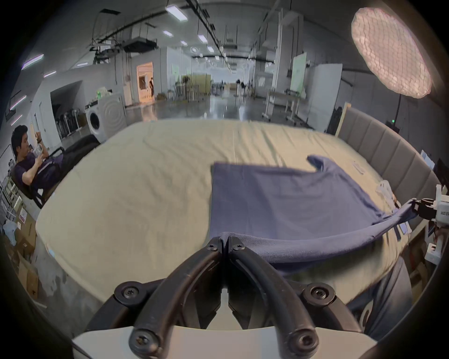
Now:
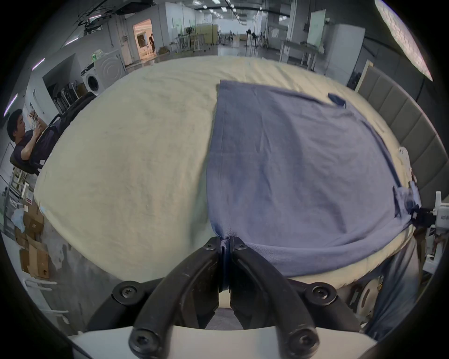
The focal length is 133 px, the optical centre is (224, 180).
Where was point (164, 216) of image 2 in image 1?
hidden
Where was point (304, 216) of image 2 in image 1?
hidden
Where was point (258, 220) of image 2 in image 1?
hidden
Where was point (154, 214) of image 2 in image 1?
hidden
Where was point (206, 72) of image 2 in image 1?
[201, 146]
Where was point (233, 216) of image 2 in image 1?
hidden
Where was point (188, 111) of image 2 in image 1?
[189, 199]
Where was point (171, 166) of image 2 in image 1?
[181, 251]
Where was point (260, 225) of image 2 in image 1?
hidden
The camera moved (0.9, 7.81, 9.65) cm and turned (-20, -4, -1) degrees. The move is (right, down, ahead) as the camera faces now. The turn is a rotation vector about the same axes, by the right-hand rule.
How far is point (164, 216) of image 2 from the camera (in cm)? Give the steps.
Same point in image 1: hidden, so can't triangulate
Depth by eye ≈ 15.9 cm
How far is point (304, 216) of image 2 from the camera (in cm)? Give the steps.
Same point in image 1: hidden, so can't triangulate
Depth by eye ≈ 16.1 cm
